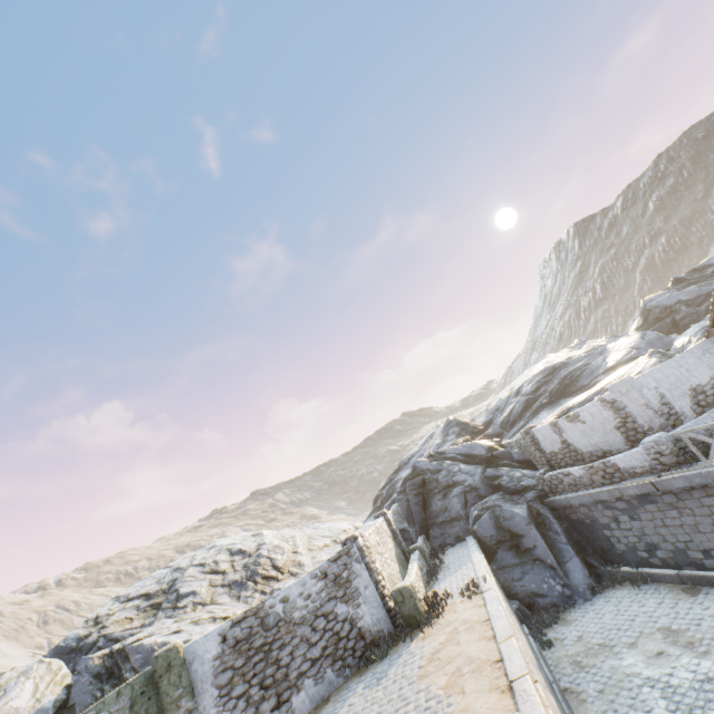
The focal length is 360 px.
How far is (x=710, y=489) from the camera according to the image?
35.3 ft

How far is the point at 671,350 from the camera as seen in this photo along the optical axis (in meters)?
24.2

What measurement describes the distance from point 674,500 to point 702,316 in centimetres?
2260

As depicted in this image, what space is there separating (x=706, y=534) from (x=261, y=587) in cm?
1691

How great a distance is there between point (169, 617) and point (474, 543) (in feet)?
44.3

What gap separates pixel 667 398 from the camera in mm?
13016

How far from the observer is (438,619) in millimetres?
10766

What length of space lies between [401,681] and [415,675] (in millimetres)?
423

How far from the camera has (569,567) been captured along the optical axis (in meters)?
15.0

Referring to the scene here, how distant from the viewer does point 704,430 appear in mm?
12070

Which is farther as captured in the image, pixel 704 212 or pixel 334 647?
pixel 704 212

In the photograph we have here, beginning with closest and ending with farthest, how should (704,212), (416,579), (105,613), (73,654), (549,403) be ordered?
(416,579)
(73,654)
(105,613)
(549,403)
(704,212)

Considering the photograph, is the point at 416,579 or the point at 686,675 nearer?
the point at 686,675

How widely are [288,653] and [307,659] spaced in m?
0.59

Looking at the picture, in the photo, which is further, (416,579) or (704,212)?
(704,212)

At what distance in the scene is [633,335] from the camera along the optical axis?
87.6ft

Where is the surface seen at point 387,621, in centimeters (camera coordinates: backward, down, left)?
(-1135, 842, -98)

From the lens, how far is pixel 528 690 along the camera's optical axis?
19.2ft

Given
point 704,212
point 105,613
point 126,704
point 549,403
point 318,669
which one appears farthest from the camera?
point 704,212

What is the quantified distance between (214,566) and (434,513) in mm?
12281

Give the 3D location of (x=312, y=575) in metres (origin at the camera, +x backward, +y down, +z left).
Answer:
(-11.41, 6.97, 1.41)

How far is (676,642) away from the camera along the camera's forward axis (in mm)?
9945

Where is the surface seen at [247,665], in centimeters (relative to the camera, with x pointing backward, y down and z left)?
(-980, 847, 302)
